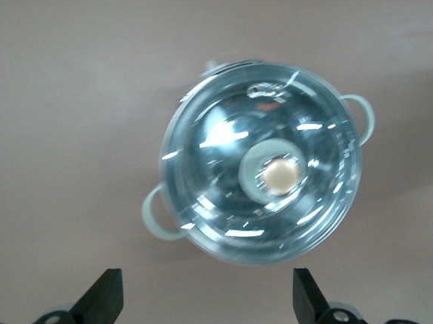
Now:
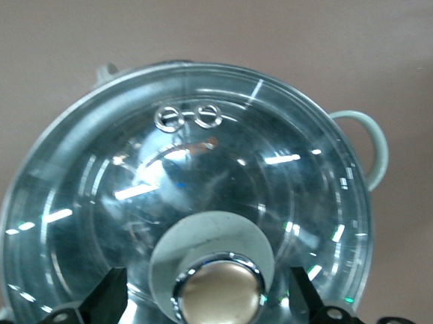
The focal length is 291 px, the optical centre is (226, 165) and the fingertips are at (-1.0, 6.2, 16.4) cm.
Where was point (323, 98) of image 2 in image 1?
[338, 87]
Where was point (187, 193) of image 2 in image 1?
[261, 130]
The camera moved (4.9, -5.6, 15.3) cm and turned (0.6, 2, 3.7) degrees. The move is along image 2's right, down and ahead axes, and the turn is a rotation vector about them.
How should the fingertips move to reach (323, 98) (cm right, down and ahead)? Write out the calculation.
Same point in image 1: (338, 87)
Lens distortion: small, but the parallax is too slight for a reliable depth
Depth ~ 33.5 cm
Right of the camera = (x - centre x) * depth / focal length = (323 - 226) * 33.5 / 291 = 11.2 cm
Down from the camera = (y - centre y) * depth / focal length = (98 - 165) * 33.5 / 291 = -7.7 cm
Offset = (right, down, depth) - fingertips = (11.2, -7.7, 33.5) - (-1.0, 6.2, 16.4) = (12.2, -13.9, 17.1) cm
Is that point where the fingertips would close? no
